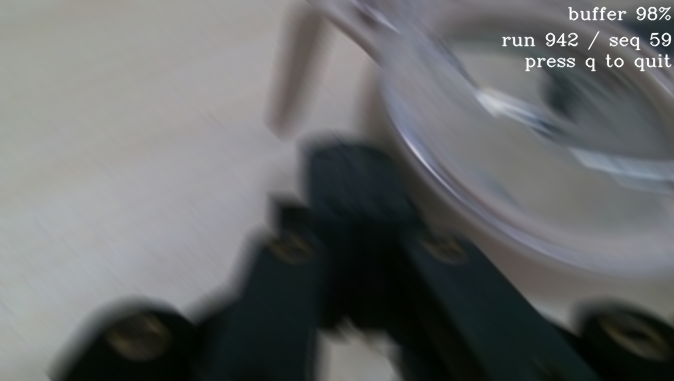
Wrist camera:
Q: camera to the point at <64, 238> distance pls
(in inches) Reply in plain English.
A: Approximately 6.2 inches.
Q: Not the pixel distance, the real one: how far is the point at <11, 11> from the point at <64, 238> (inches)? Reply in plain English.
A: Approximately 5.1 inches.
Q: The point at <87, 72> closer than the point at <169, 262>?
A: no
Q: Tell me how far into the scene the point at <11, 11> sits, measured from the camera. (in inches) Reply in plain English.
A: Its depth is about 8.1 inches.
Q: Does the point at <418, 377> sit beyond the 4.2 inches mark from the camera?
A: no
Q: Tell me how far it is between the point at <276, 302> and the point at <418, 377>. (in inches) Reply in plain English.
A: Around 1.1 inches, point to point.
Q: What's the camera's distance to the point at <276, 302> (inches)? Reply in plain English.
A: 2.5 inches.
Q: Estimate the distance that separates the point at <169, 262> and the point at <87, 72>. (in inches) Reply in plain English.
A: Approximately 4.0 inches.
